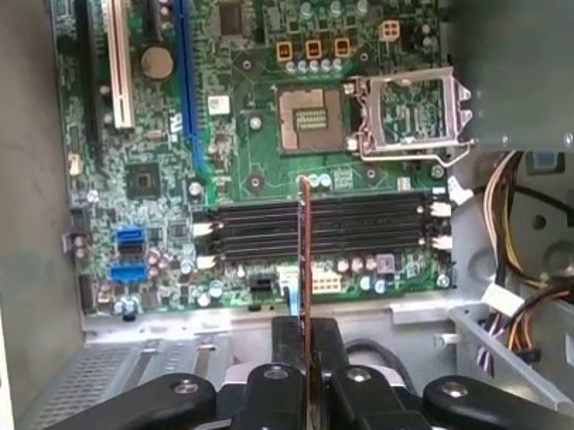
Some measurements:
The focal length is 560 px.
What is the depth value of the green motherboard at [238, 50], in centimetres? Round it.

~35 cm

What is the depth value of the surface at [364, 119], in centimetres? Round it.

~35 cm

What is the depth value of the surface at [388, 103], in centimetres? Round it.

~36 cm

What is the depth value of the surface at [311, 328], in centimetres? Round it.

~16 cm

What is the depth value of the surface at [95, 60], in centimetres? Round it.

~34 cm

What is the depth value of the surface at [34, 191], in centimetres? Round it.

~31 cm

